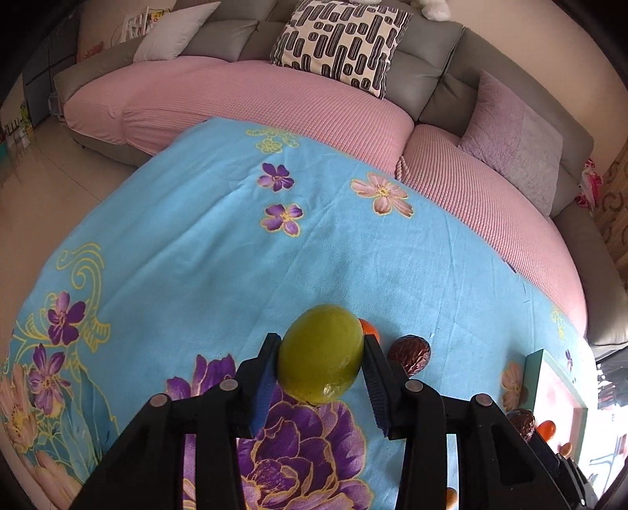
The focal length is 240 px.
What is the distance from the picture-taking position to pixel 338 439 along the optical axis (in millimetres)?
146

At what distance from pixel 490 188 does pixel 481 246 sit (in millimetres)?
261

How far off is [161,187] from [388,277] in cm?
25.8

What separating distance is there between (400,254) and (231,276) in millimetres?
171

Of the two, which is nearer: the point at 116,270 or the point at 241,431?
the point at 241,431

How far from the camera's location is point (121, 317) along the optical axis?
139 millimetres

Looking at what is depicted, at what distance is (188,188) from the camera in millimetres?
216

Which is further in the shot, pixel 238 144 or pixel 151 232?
pixel 238 144

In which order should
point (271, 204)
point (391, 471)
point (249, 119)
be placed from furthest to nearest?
point (249, 119), point (271, 204), point (391, 471)

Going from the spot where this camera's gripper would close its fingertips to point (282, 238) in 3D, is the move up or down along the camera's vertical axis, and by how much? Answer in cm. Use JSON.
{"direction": "up", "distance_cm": 7.0}

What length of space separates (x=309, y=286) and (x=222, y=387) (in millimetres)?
137

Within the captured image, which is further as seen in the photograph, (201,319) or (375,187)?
(375,187)

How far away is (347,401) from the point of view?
0.537 feet

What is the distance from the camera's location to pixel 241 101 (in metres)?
0.38

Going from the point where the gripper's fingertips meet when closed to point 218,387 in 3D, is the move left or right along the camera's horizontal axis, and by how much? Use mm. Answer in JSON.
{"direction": "left", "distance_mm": 34}

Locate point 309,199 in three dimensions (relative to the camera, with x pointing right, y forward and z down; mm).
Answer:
(-10, 250, -83)

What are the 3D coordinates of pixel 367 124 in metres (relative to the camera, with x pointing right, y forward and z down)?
(0.103, 0.426, -0.318)

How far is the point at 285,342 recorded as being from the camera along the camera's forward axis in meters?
0.10

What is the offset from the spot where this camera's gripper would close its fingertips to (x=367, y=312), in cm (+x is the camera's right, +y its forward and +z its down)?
(4.3, 7.6, -0.3)

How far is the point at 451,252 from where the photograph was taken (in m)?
0.28

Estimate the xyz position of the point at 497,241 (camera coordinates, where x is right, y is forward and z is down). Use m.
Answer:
(0.330, 0.353, -0.064)

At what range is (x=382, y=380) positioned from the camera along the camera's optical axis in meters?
0.08

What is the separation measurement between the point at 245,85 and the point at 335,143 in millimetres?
292

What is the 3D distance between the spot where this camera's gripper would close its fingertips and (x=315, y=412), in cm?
6.7

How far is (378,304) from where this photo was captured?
213mm

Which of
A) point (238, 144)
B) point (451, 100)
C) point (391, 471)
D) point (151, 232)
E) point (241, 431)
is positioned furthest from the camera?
point (451, 100)

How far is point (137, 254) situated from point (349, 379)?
19.5 centimetres
